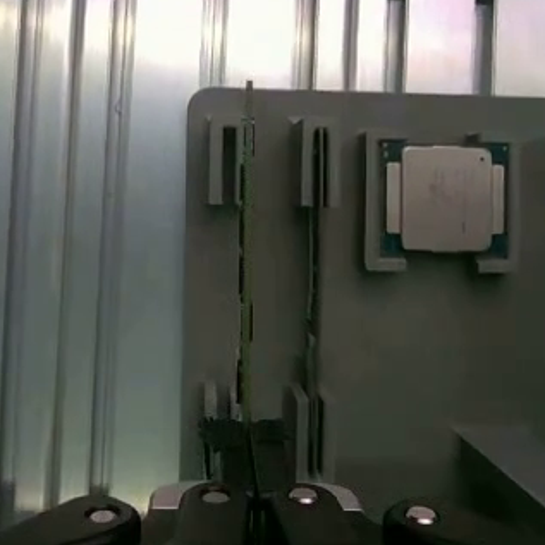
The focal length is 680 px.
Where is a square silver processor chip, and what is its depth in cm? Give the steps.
Pixel: (447, 179)
Opposite edges: (447, 146), (447, 251)
Size in pixels = 251 - 146 = 105 px
True size: about 4.3 cm
Depth = focal length * true size / size in pixels = 680 * 4.3 / 105 = 27.8 cm
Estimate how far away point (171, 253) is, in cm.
28.9
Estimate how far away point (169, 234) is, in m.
0.289
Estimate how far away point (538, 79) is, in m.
0.299
